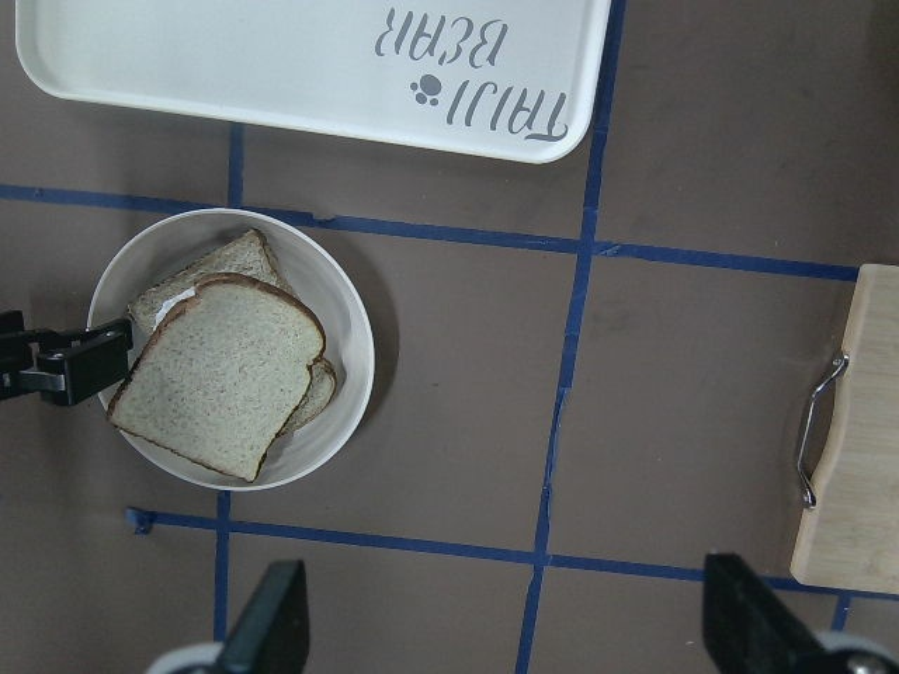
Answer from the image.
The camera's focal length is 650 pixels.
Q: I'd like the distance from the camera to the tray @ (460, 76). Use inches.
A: 16.9 in.
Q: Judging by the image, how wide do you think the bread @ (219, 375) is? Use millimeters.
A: 102 mm.
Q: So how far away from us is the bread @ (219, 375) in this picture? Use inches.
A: 17.1 in.
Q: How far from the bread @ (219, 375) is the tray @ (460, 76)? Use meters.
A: 0.253 m.
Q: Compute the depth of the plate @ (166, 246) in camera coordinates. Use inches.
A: 17.5 in.
